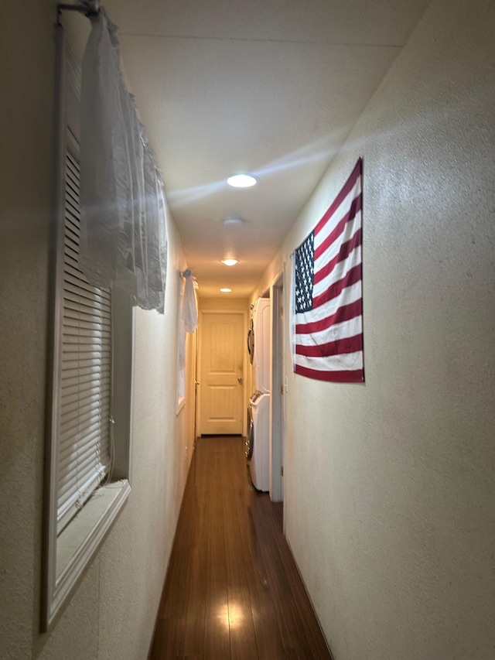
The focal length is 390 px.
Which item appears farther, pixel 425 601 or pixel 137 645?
pixel 137 645

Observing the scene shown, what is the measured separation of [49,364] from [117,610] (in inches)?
37.3

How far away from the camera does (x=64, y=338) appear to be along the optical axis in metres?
0.97

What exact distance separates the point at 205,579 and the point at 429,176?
247 centimetres

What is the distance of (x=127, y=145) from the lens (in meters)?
0.90

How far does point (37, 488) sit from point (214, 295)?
19.2 ft

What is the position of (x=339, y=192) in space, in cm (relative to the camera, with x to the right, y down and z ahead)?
(41, -61, 173)

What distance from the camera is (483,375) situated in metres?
0.77

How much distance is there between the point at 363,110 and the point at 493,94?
2.50ft

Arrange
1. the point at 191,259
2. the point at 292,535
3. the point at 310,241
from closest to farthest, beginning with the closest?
the point at 310,241, the point at 292,535, the point at 191,259

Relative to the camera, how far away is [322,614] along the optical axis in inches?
75.3

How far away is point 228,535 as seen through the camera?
2.94m

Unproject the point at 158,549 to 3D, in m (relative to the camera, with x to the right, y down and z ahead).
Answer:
(-0.47, 1.15, 2.05)

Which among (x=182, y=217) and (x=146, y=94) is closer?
(x=146, y=94)

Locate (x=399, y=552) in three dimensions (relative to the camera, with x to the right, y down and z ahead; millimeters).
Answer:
(437, 640, 1118)

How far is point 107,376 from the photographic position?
4.42ft

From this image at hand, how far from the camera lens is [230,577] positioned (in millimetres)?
2408

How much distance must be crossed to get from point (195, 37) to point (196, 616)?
2510 mm

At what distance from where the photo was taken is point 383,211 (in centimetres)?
126

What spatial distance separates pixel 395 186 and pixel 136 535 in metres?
1.55

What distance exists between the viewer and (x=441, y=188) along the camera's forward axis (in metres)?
0.93

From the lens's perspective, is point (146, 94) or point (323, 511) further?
point (323, 511)

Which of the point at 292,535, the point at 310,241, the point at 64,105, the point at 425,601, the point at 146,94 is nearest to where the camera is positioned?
the point at 64,105
